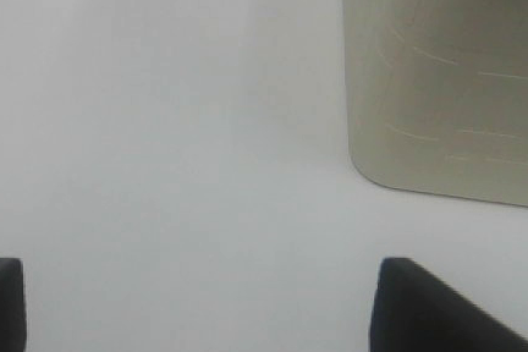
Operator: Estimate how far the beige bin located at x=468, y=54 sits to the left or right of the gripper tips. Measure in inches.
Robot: Probably 6.0 in to the right.
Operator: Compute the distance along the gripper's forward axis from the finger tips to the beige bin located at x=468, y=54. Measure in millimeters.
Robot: That'd be 227 mm.
